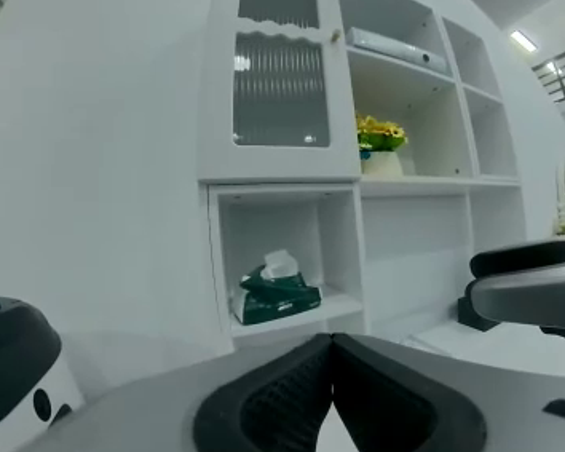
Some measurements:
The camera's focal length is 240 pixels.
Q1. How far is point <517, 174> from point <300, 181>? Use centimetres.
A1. They're about 79.7 cm apart.

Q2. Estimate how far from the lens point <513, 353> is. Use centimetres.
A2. Depth: 44.0 cm.

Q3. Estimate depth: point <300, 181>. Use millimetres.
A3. It's about 429 mm away.

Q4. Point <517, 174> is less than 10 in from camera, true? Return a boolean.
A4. false

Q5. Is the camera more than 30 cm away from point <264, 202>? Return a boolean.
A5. true

